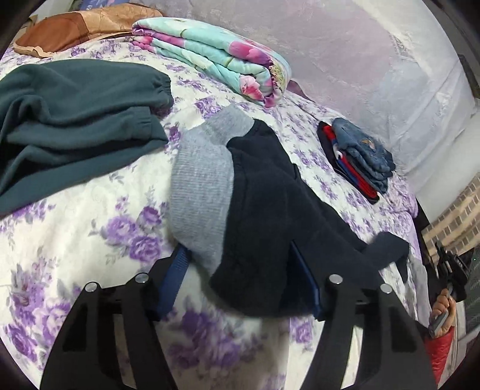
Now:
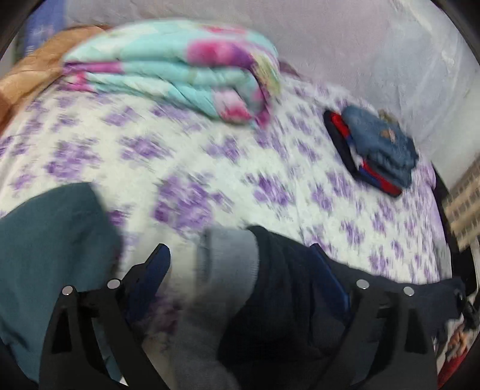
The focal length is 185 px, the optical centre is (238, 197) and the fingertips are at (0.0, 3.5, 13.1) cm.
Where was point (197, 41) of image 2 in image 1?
[237, 42]
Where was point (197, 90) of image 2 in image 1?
[229, 70]
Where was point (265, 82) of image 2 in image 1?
[276, 76]
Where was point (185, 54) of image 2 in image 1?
[228, 47]
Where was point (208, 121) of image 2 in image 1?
[232, 92]
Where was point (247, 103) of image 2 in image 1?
[260, 85]
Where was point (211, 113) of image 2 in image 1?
[236, 86]
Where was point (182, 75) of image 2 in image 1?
[222, 59]
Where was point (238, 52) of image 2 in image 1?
[262, 54]
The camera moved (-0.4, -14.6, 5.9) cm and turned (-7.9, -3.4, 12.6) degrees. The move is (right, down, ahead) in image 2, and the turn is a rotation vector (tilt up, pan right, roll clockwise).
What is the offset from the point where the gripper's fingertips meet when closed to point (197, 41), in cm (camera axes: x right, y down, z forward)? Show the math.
Match in image 1: (237, 42)
Lens distortion: too large to triangulate
Depth by eye ≈ 18.6 cm
Right of the camera ≈ -5.7 cm
Down from the camera ≈ -21.9 cm
From the fingertips = (right, down, depth) − fingertips = (-5.7, -21.9, 18.6) − (0.0, 3.5, 13.1) = (-5.7, -25.4, 5.5) cm
Between the fingers? no
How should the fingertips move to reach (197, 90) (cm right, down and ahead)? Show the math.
Match in image 1: (229, 70)
Lens distortion: too large to triangulate
Depth by eye ≈ 22.3 cm
Right of the camera ≈ -5.7 cm
Down from the camera ≈ -15.0 cm
From the fingertips = (right, down, depth) − fingertips = (-5.7, -15.0, 22.3) − (0.0, 3.5, 13.1) = (-5.7, -18.5, 9.2) cm
Between the fingers? no
